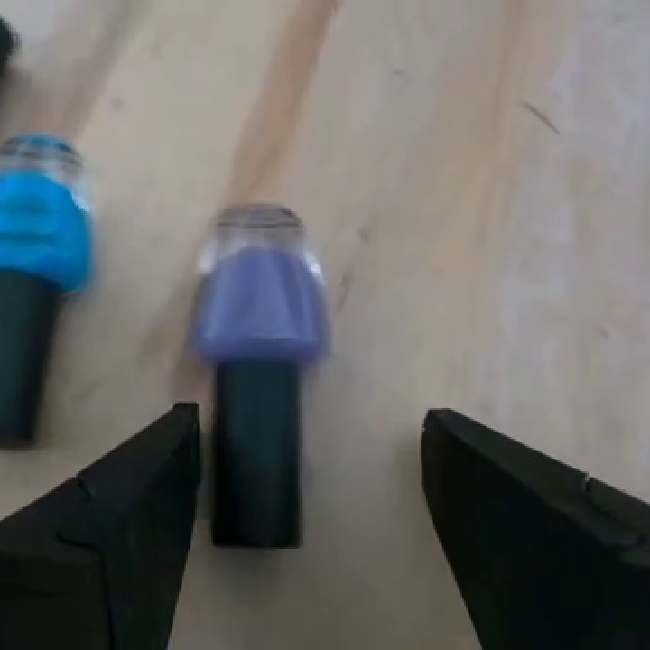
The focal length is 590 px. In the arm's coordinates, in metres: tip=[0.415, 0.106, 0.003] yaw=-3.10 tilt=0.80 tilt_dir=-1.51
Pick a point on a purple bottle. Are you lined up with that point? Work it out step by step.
Purple bottle: pixel (260, 343)
Spot straight below the gripper: (305, 429)
Offset right in the image ≈ -0.009 m
Offset up in the image ≈ 0.010 m
Image right, in the arm's axes = (cos(yaw), sin(yaw)) = (cos(-3.10), sin(-3.10)) = (-0.999, -0.042)
Image up, in the arm's axes = (-sin(yaw), cos(yaw)) = (0.042, -0.999)
Move = offset right * image right + offset up * image up = -0.009 * (-0.999, -0.042) + 0.010 * (0.042, -0.999) = (0.009, -0.010) m
New position = tip + move = (0.415, 0.106) + (0.009, -0.010) = (0.424, 0.096) m
Distance to move = sqrt(0.009^2 + (-0.010)^2) = 0.013 m
Lined up (within 0.02 m)? 0.013 < 0.02, so yes
